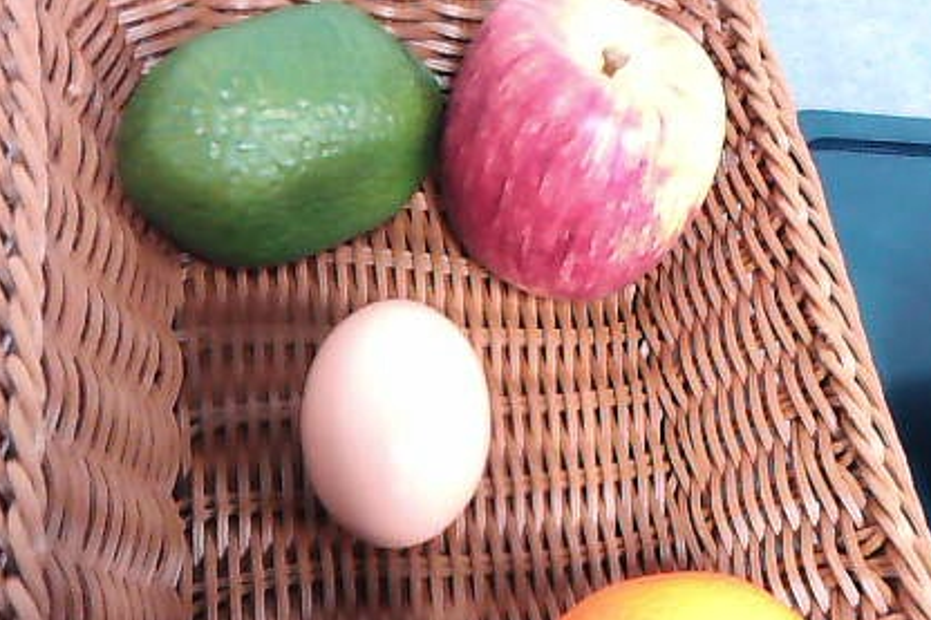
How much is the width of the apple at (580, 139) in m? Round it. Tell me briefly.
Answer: 0.07 m or so.
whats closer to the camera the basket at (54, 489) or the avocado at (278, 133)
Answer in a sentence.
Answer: That would be the basket.
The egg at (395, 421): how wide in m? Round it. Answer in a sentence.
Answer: It measures about 0.04 m.
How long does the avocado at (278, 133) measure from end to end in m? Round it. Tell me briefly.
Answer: 0.08 m or so.
